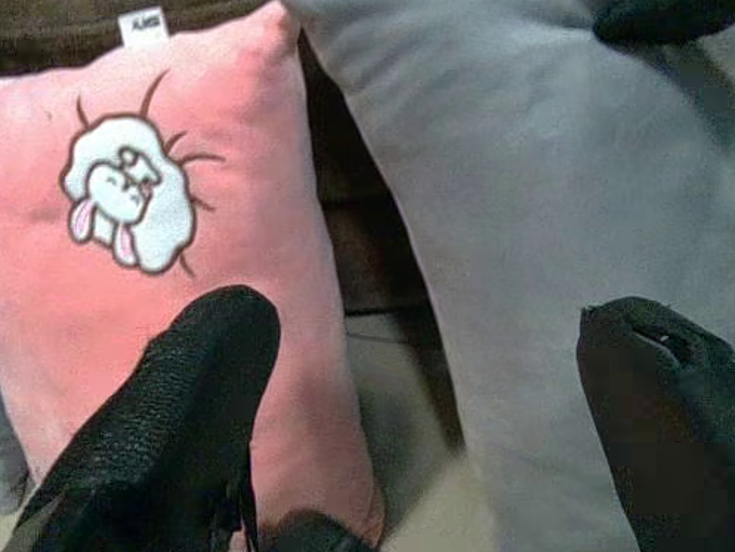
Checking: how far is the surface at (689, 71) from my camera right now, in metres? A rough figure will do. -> The surface at (689, 71) sits about 0.27 m away.
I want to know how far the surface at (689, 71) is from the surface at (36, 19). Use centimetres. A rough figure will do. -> My estimate is 40 cm.
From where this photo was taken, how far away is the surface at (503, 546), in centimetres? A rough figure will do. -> It's roughly 41 cm from the lens.
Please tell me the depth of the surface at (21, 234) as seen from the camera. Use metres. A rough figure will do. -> Roughly 0.35 m.
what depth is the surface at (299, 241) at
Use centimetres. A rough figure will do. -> Estimated at 36 cm.
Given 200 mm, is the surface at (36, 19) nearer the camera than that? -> No.
